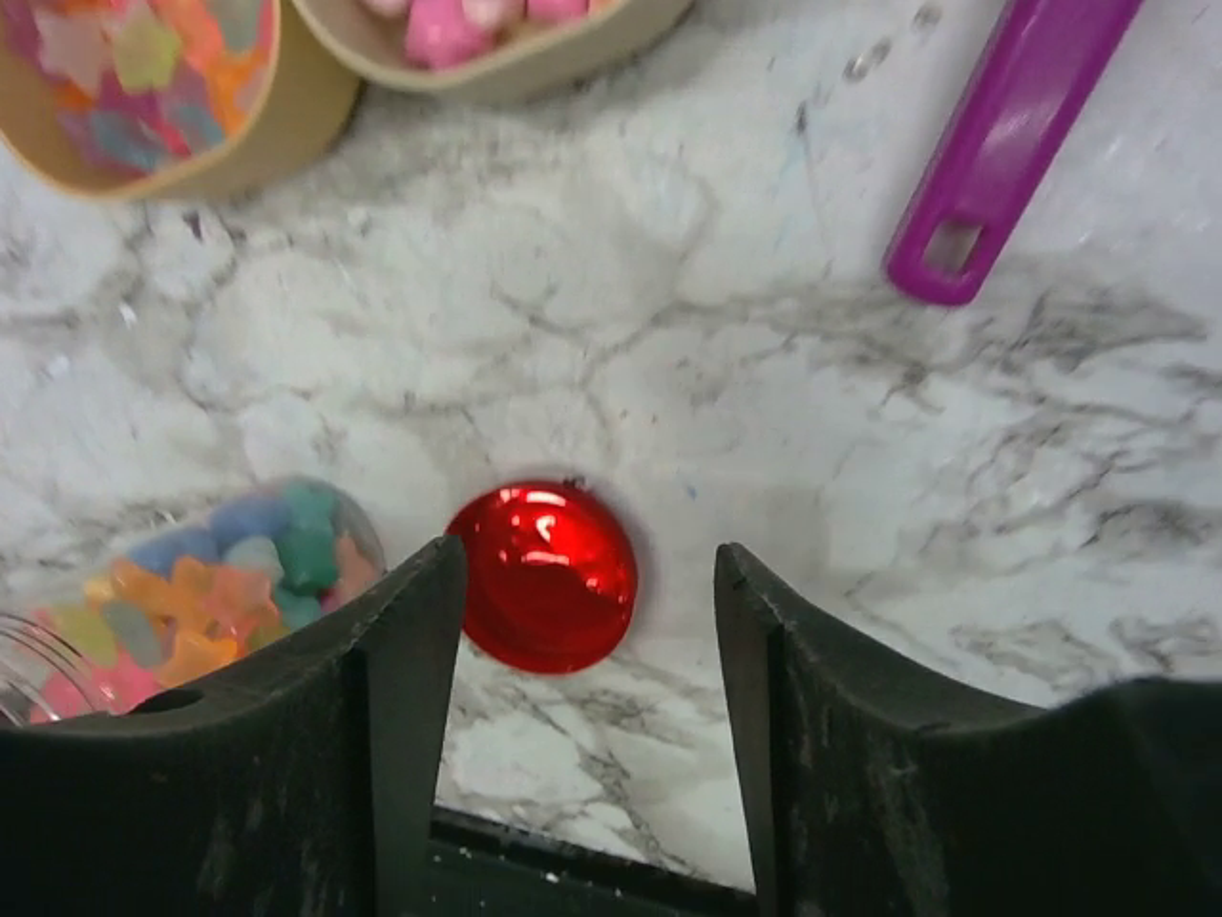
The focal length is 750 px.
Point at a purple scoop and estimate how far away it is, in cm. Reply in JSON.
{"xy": [1051, 48], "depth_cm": 14.4}
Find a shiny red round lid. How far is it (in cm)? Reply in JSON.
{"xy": [548, 553], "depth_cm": 24.3}
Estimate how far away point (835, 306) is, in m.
0.200
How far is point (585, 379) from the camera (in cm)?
22.5
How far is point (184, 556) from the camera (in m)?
0.208
